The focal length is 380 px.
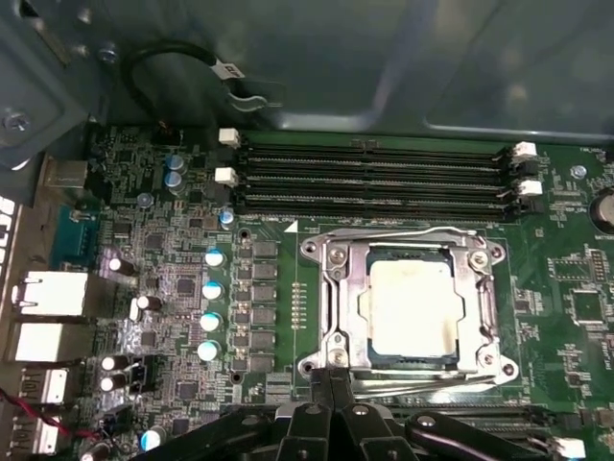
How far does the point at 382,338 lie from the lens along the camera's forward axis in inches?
6.68

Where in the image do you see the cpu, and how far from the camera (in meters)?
(411, 308), 0.173 meters

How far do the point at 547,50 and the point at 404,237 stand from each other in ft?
0.311

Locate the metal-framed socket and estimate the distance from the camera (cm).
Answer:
[332, 258], 17.9 cm

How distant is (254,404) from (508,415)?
11.4cm

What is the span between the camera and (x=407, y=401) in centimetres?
16.9

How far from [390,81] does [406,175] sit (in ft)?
0.161

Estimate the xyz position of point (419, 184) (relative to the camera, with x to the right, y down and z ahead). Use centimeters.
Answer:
(5.9, -2.6, 19.6)

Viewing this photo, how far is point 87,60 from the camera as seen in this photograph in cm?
13.8

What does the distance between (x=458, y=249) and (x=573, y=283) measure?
64mm

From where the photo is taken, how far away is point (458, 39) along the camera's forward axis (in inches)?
5.50

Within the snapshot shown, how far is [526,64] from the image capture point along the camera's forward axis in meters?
0.151

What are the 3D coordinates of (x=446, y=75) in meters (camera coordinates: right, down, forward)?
(0.059, -0.068, 0.159)

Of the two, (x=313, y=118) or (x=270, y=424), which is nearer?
(x=270, y=424)

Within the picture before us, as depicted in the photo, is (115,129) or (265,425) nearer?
(265,425)

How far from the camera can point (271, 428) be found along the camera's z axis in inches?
4.11

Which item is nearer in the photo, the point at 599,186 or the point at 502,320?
the point at 502,320

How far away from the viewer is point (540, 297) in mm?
187

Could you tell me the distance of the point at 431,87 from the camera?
6.59 inches
